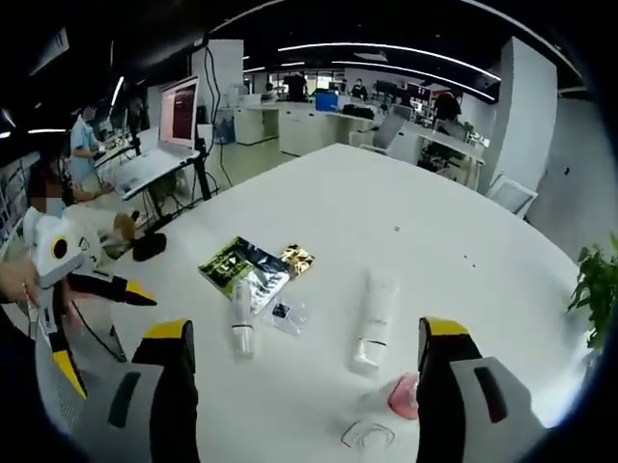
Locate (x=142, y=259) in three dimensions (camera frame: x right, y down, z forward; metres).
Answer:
(-0.383, 0.065, 0.362)

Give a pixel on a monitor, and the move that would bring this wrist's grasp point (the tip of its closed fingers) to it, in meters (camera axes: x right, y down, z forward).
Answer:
(178, 106), offset (-0.426, -0.464, 0.344)

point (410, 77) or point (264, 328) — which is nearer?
point (264, 328)

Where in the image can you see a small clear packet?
(287, 312)

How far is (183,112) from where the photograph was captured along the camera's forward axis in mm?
463

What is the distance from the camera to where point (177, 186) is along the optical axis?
1.884m

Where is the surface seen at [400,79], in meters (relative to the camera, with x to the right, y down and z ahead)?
(2.542, -4.125, 3.913)

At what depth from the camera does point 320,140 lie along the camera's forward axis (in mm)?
2485

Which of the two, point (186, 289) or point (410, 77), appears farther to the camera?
point (410, 77)

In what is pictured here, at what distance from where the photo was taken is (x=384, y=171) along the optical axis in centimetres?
76.4

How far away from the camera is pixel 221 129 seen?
11.155 ft

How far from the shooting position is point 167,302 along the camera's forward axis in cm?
29.6

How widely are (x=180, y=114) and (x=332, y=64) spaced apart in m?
5.839

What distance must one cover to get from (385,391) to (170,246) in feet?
1.678

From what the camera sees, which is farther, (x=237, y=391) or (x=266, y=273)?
(x=266, y=273)

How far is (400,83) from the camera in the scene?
3.968 m

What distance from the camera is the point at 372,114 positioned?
6.735 ft

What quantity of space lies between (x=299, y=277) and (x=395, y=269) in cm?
18.9

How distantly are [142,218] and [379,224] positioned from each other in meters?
1.937
